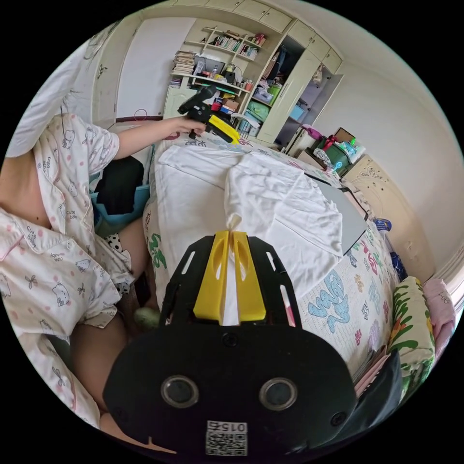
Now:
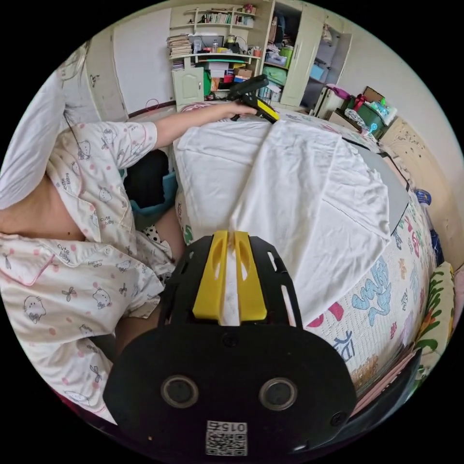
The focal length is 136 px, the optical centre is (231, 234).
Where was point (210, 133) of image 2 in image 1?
[189, 154]
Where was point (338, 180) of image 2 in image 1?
[294, 206]
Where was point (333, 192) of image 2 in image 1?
[288, 215]
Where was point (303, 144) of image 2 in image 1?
[268, 174]
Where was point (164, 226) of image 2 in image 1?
[127, 235]
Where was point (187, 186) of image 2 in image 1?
[162, 196]
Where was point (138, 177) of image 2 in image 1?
[113, 181]
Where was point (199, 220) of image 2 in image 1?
[169, 226]
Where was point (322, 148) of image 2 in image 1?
[284, 179]
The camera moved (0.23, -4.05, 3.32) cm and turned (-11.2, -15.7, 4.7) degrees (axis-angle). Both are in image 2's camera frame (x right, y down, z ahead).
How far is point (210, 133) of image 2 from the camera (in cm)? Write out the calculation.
In image 1: (189, 154)
Lens distortion: too large to triangulate
Depth ≈ 37.9 cm
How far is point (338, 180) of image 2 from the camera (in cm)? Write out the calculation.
In image 1: (294, 206)
Lens distortion: too large to triangulate
Depth ≈ 33.7 cm
